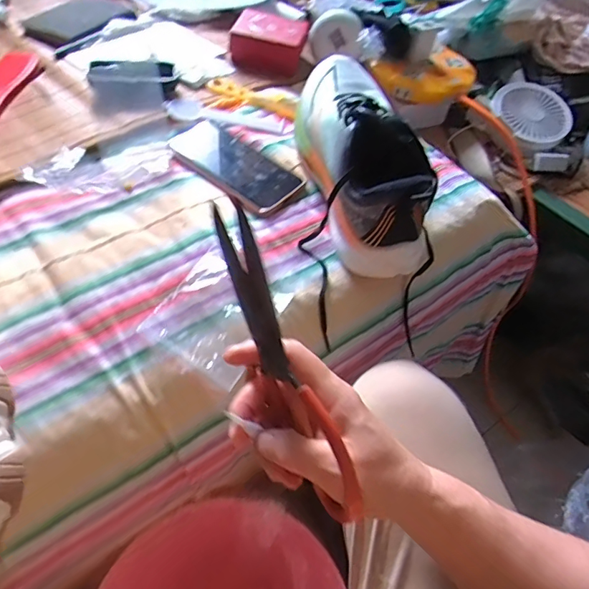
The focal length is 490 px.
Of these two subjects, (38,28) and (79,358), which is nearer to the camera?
(79,358)

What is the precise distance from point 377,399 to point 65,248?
1.089 feet

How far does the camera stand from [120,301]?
0.46 meters

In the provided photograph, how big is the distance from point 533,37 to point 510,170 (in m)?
0.28

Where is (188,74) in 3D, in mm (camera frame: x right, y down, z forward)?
(-153, -318, 712)

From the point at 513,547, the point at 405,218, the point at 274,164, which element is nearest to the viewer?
the point at 513,547

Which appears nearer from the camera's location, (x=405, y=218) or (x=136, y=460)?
(x=136, y=460)

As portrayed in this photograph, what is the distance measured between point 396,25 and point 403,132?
0.36 metres

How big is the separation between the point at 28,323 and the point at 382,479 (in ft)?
1.09

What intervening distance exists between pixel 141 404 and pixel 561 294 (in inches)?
35.09

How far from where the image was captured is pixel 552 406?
3.110ft

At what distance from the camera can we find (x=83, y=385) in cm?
41.7

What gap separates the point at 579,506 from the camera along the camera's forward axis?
60.2cm

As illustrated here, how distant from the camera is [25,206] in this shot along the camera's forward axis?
511 mm

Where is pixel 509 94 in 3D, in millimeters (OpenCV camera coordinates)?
(345, -319, 787)

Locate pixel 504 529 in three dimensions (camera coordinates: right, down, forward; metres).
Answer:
(0.129, 0.145, 0.302)

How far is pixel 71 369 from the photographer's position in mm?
419

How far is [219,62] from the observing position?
0.74m

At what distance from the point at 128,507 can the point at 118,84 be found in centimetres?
46.2

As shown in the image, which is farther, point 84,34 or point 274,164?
point 84,34

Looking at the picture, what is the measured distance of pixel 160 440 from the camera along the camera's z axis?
0.43 meters

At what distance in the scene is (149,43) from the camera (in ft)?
2.42

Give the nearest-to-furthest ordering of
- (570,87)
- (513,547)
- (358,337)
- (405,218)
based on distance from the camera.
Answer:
(513,547) → (405,218) → (358,337) → (570,87)
